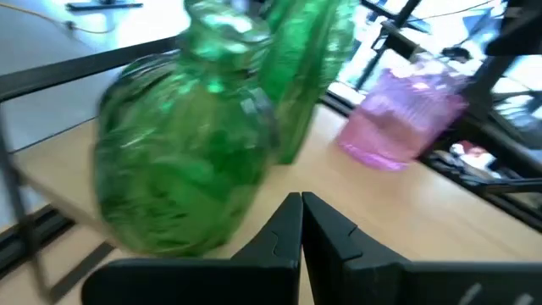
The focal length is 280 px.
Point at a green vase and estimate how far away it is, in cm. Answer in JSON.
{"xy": [185, 148], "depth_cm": 9.0}
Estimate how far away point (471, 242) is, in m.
0.19
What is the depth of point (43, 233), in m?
0.21
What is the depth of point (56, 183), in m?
0.11
